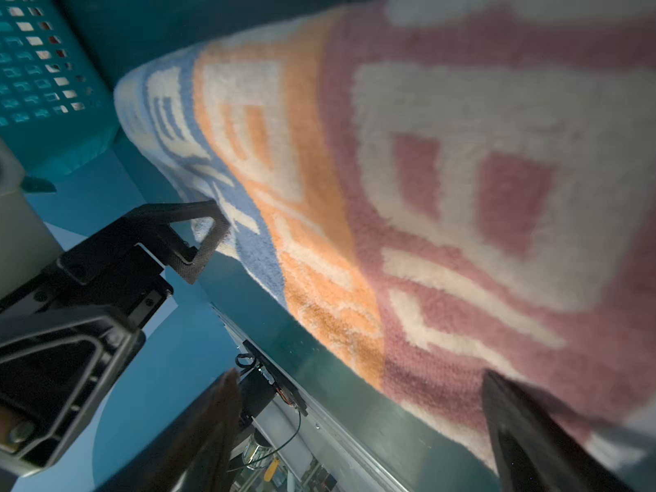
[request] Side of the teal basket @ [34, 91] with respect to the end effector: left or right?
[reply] Confirmed: left.
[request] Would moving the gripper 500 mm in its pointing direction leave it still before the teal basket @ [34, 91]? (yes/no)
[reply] No.
